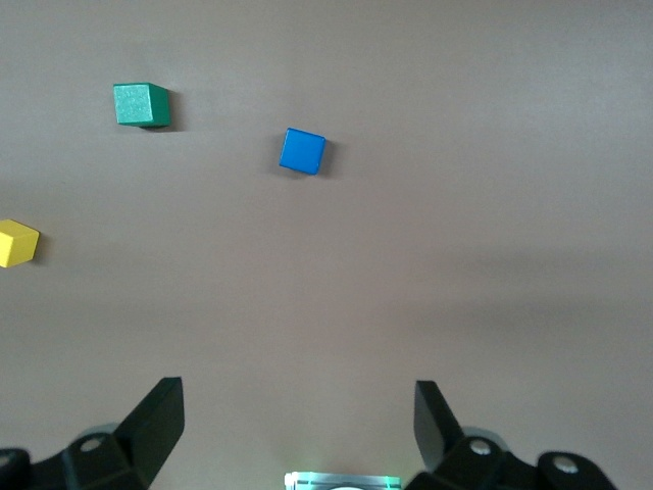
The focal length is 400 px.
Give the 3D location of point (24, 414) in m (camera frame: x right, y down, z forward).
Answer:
(-0.524, 0.290, 0.675)

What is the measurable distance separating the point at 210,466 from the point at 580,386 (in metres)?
0.618

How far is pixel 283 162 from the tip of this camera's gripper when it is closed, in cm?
36.9

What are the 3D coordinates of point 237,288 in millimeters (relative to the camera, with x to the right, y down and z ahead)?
(-140, 64, 603)

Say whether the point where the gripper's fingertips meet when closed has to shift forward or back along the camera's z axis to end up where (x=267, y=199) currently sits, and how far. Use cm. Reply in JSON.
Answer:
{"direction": "forward", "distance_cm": 40.7}

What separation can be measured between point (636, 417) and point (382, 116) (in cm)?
60.5

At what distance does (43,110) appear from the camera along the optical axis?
56.2 cm

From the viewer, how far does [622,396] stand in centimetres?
60.4

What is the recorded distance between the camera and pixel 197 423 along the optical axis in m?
0.658

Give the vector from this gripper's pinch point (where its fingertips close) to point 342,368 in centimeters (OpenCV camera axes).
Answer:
(3.2, 13.1, 45.7)

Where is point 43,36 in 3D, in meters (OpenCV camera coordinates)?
(-0.394, -0.290, 0.540)

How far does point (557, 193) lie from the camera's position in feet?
1.788

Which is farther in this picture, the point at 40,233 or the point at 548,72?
the point at 40,233

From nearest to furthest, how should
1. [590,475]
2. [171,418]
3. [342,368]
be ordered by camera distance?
[590,475]
[171,418]
[342,368]

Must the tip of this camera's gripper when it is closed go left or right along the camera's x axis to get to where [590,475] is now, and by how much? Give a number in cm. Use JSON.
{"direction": "right", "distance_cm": 7.3}

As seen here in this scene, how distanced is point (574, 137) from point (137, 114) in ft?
1.915

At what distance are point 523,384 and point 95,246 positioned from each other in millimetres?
695

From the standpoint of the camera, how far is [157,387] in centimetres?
13.9

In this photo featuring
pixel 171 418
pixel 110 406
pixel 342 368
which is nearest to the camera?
pixel 171 418

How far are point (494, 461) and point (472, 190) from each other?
0.497 meters

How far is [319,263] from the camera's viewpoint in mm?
587

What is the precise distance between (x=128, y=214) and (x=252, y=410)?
36.8 centimetres

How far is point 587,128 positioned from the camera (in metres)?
0.525

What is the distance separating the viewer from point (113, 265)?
0.607 meters

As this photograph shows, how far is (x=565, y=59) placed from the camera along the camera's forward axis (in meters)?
0.508

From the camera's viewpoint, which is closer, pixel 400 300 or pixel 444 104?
pixel 444 104
